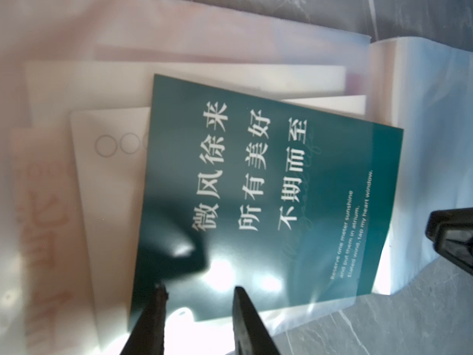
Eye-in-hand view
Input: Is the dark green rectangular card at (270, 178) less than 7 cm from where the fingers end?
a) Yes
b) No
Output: a
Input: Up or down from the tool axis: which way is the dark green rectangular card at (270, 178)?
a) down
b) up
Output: b
